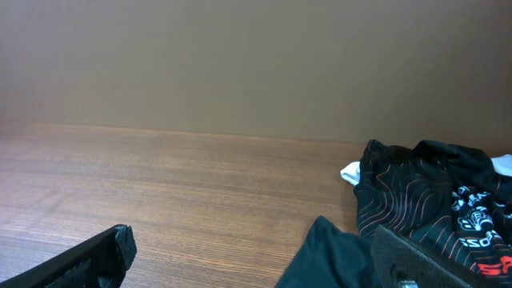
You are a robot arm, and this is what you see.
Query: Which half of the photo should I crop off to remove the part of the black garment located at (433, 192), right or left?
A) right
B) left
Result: A
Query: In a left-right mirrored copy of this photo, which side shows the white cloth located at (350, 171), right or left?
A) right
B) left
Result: B
